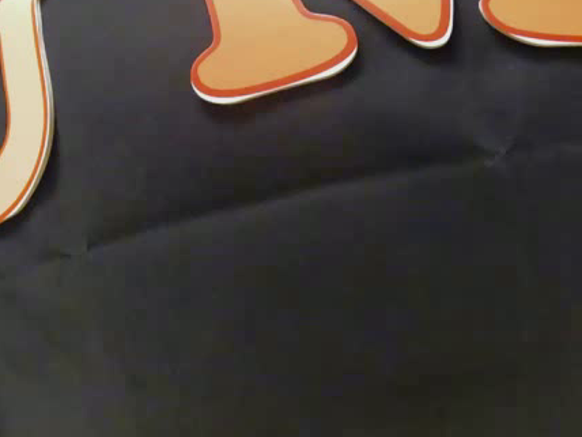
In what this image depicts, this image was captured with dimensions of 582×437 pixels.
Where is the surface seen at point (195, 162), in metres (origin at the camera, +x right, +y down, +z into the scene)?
(-0.069, -0.049, 0.318)

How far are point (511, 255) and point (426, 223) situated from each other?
0.063 m

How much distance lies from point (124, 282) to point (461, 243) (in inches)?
10.37

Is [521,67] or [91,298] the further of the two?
[91,298]

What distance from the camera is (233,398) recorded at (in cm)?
31.7

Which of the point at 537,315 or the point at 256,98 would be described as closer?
the point at 537,315

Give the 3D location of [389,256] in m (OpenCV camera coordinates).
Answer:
(0.066, 0.026, 0.285)

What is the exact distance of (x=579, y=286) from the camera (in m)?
0.249

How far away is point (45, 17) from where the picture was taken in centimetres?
35.5

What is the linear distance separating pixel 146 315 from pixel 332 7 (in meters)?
0.312

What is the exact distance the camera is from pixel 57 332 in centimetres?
36.2

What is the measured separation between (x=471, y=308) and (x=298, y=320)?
123 millimetres

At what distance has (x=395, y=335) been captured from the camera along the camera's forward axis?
0.285 meters

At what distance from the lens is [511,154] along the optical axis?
0.260 metres

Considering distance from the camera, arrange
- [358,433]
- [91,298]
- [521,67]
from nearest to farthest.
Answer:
[521,67]
[358,433]
[91,298]

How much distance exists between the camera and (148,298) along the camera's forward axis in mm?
333

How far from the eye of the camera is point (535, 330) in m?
0.258

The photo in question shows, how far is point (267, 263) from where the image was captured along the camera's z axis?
30.7 cm

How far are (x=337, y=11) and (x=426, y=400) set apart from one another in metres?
0.321

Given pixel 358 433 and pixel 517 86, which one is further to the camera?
pixel 358 433

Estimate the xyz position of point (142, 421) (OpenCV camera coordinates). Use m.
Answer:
(-0.134, 0.208, 0.340)

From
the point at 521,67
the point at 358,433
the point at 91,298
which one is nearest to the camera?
the point at 521,67

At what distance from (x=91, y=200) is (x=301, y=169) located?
182mm
